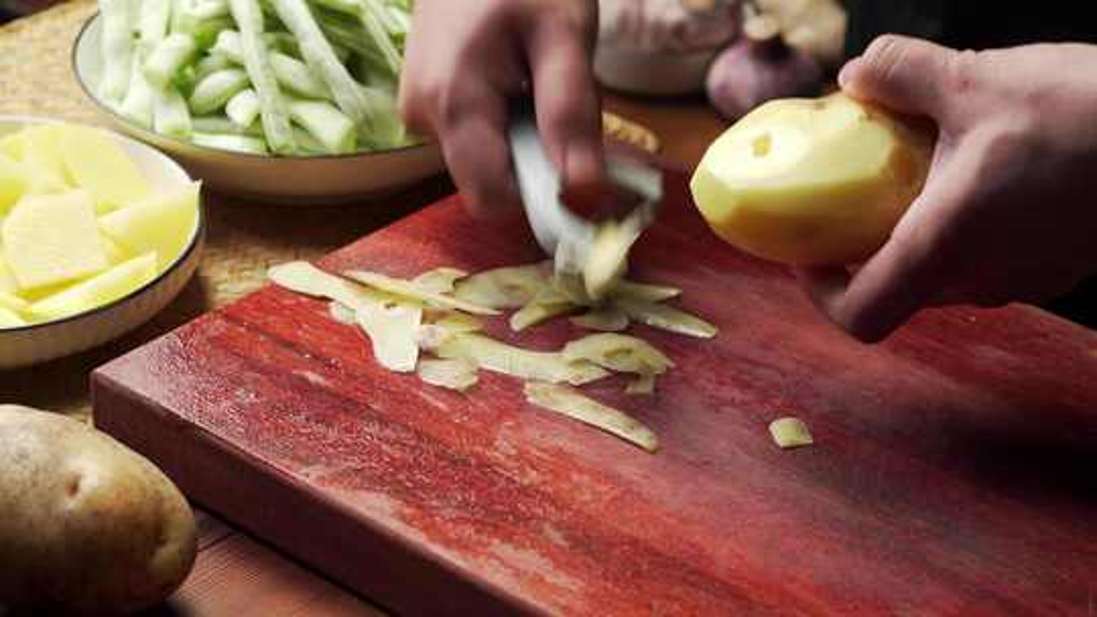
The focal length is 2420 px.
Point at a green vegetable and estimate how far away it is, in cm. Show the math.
Location: (230, 143)
Edge pixels: (191, 139), (265, 147)
Size in pixels = sqrt((265 - 191)^2 + (147 - 139)^2) = 74 px
Real size: about 3.6 cm
Distance = focal length * real size / size in pixels = 2420 * 3.6 / 74 = 117.7 cm
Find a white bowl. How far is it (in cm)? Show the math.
Location: (269, 169)
Edge pixels: (78, 80), (443, 169)
Size in pixels = sqrt((443 - 78)^2 + (169 - 80)^2) = 376 px
Real size: about 18.5 cm
Distance = focal length * real size / size in pixels = 2420 * 18.5 / 376 = 119.1 cm
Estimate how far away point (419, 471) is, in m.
0.965
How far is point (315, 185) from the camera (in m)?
1.188
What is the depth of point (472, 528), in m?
0.939
